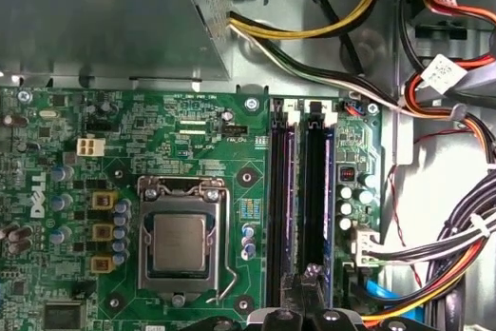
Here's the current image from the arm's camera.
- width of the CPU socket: 1.8in
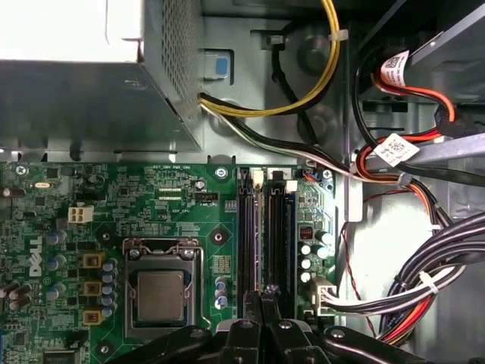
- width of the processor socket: 1.2in
